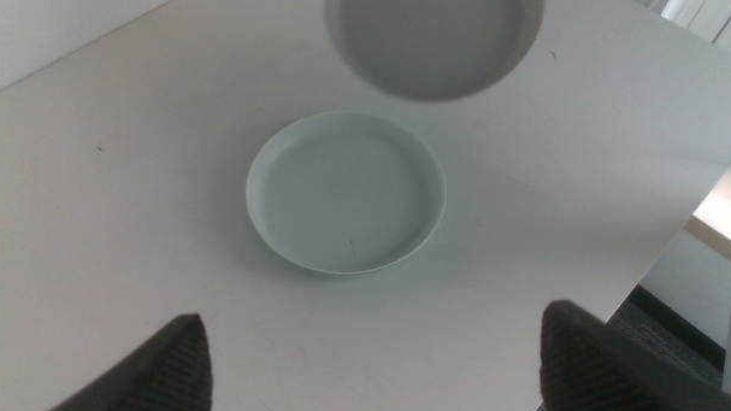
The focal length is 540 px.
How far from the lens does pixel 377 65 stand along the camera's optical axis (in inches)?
25.41

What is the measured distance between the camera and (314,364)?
0.441m

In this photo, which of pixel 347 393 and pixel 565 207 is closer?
pixel 347 393

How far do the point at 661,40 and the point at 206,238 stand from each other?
22.96 inches

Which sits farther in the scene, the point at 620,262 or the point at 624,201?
the point at 624,201

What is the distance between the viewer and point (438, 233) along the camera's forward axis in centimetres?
51.2

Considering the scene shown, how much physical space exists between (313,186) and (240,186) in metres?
0.073

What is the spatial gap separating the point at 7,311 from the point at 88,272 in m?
0.069

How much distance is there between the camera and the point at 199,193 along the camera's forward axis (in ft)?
1.750

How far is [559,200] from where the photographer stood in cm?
53.6

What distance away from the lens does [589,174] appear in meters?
0.555

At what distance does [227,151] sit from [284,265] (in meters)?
0.151

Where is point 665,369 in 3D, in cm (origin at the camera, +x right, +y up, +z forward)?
(4.7, -2.6, 8.6)

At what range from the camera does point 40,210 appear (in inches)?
20.35

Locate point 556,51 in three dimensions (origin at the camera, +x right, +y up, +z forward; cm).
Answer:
(22.8, 18.4, 65.6)

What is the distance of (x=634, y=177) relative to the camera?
0.553m

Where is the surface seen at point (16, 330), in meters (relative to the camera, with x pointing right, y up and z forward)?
(-0.289, -0.104, 0.450)

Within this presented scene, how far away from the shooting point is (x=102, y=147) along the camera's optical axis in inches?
22.10

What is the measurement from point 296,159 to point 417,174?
0.123 m

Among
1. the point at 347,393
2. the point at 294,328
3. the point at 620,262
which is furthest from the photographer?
the point at 620,262

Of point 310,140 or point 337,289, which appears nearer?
point 337,289

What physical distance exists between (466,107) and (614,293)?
0.245 metres

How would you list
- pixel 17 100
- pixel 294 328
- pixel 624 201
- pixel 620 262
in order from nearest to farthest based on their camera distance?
pixel 294 328 < pixel 620 262 < pixel 624 201 < pixel 17 100
